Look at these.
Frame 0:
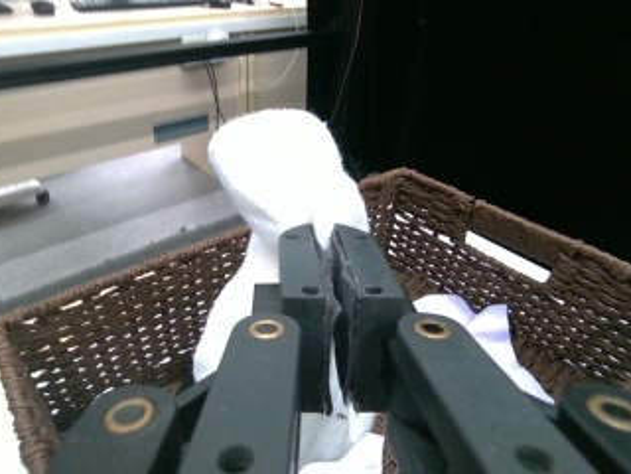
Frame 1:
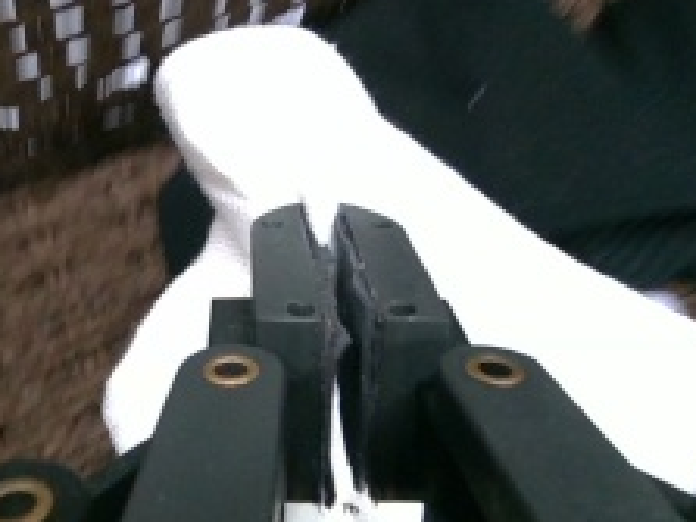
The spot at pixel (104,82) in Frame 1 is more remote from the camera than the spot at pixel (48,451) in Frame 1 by 2.7 centimeters.
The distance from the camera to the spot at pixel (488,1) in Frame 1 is 17.4 centimeters.
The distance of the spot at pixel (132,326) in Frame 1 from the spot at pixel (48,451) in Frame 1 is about 3.3 centimeters.
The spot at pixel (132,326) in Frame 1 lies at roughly 15.4 centimeters from the camera.
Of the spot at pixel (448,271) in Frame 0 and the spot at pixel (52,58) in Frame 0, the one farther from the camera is the spot at pixel (52,58) in Frame 0.
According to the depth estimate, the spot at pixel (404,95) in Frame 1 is 15.7 centimeters from the camera.
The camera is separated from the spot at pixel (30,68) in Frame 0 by 83.8 centimeters.
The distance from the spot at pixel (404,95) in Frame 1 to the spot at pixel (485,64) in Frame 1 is 2.5 centimeters.
